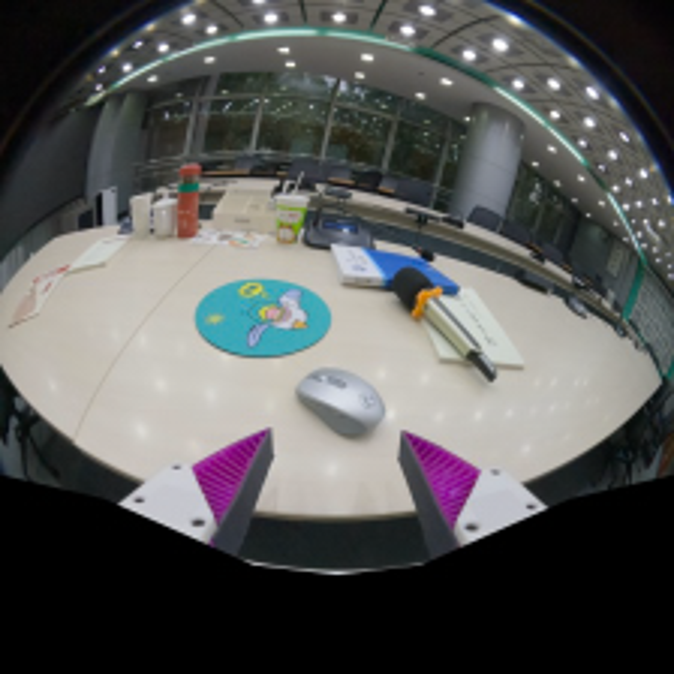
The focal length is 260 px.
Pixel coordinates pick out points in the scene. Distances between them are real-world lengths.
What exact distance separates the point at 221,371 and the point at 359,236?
0.580 m

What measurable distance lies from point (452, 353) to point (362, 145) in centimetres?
542.7

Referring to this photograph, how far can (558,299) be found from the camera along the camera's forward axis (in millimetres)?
1031

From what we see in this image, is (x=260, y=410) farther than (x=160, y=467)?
Yes

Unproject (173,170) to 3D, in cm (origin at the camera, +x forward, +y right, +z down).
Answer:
(360.0, -326.0, -329.3)

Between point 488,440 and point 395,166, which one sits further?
point 395,166

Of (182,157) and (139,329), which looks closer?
(139,329)

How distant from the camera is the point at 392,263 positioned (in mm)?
630

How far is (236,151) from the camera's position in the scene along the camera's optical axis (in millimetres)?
3853

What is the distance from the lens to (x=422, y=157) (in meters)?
4.438

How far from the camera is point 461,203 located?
340.7 cm

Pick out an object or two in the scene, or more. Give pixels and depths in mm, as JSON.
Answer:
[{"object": "round teal mouse mat", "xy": [266, 314], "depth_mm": 401}, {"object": "pale table", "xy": [121, 362], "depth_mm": 261}, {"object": "grey computer mouse", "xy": [341, 398], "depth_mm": 261}]

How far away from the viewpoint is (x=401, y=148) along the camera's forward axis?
431.1 centimetres

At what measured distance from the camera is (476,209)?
2939mm

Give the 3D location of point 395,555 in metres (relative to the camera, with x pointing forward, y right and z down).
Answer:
(0.712, 0.222, 0.834)

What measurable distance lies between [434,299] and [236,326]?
334 millimetres

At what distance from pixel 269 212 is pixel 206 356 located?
1.963 feet

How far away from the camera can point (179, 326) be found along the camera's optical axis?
0.342 m
